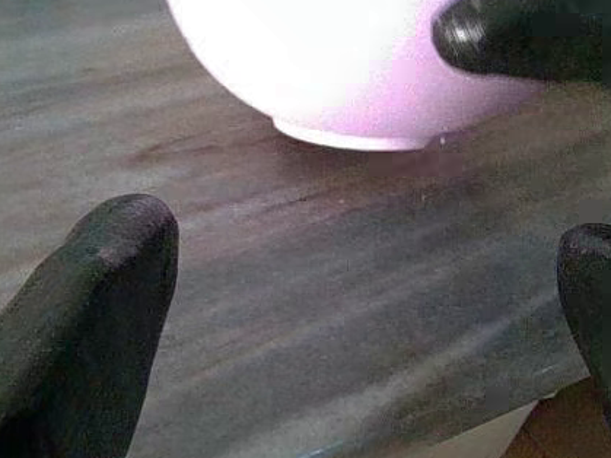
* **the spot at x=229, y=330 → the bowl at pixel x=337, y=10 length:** 0.08 meters.
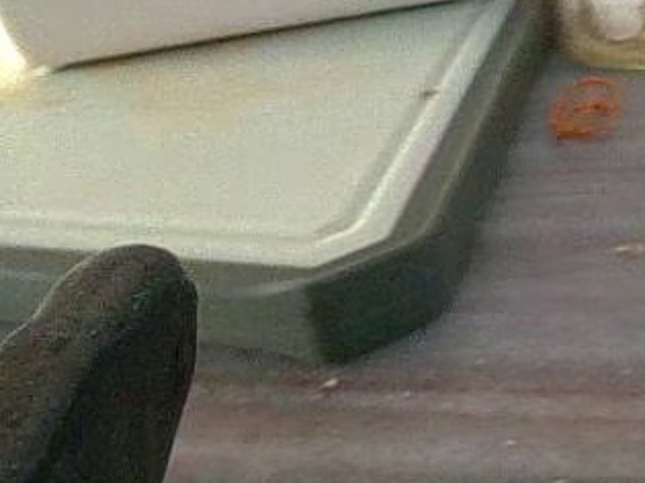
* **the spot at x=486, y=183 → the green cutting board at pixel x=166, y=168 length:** 0.09 meters.
